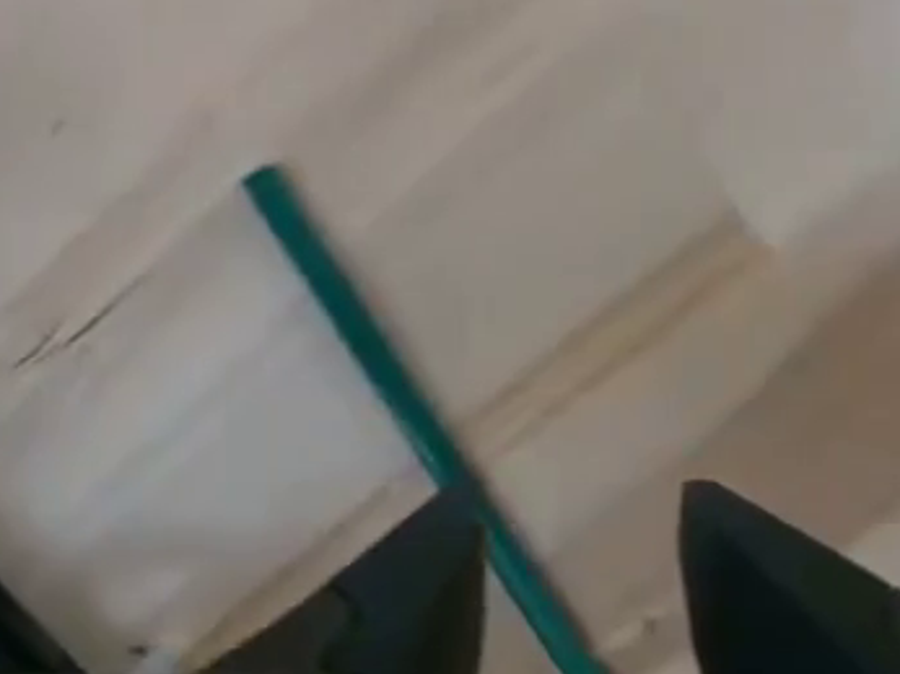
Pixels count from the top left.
In order to align with the long dark green pen at column 395, row 395, should the arm translate left or right?

left

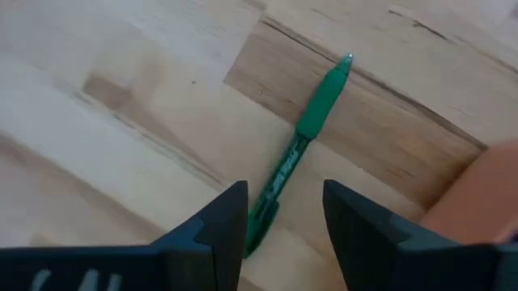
In order to align with the green pen at column 303, row 145, should the arm translate left or right?

right

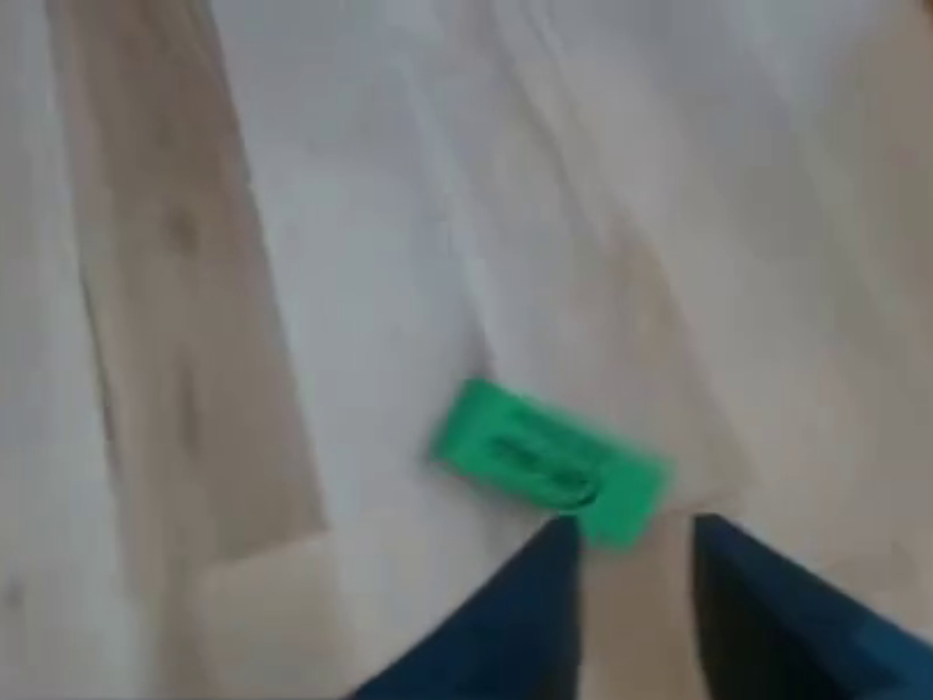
In order to align with the eraser at column 548, row 463, should the arm translate left or right?

left

